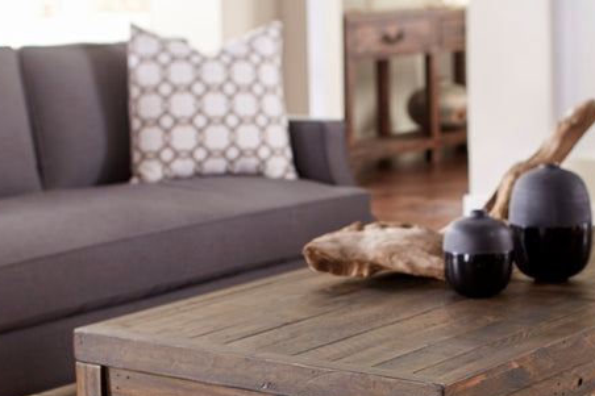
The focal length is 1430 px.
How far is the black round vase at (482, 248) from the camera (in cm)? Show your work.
Opposite edges: (477, 209), (477, 298)
Real size ≈ 14.6 cm
Size in the image = 298 - 209 = 89 px
Depth = focal length · real size / size in the image = 1430 · 14.6 / 89 = 234.6 cm
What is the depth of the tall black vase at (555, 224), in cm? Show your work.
Opposite edges: (550, 164), (550, 283)
Real size ≈ 20.3 cm
Size in the image = 283 - 164 = 119 px
Depth = focal length · real size / size in the image = 1430 · 20.3 / 119 = 243.9 cm
